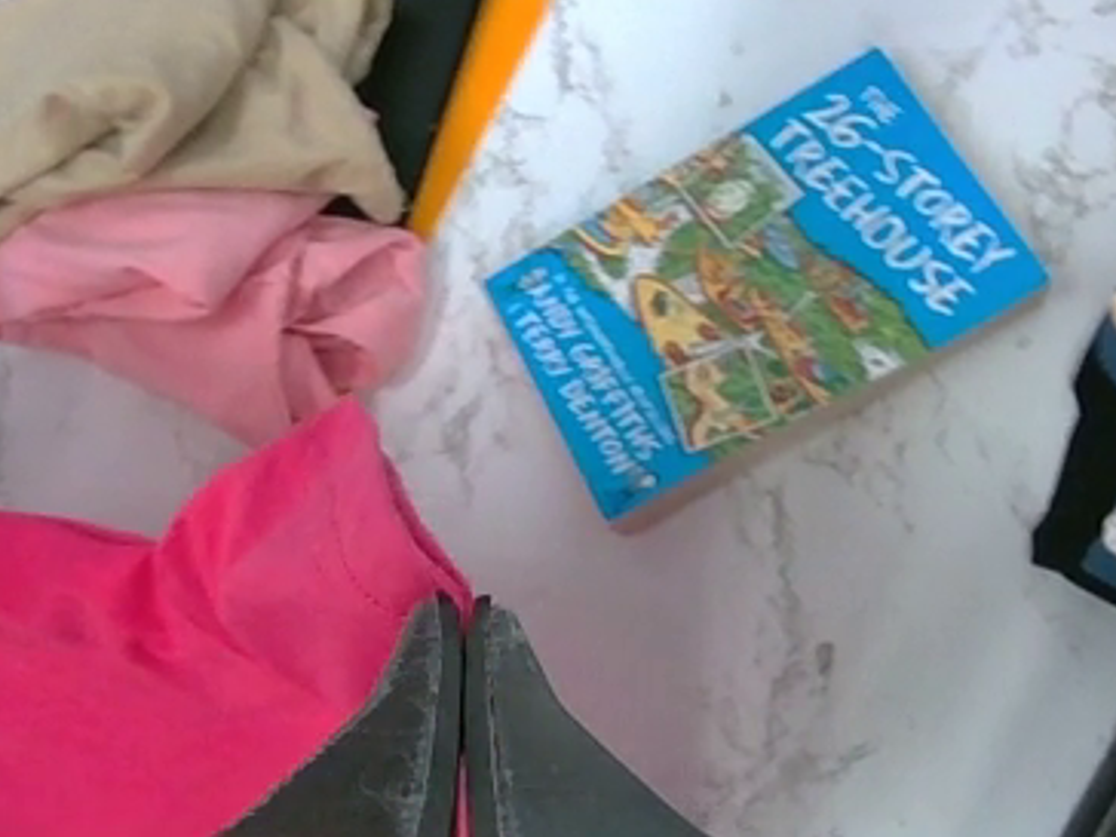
(1) How long is the blue illustrated book in reality? In inches, please. Leave out the unit.
Solution: 7.7
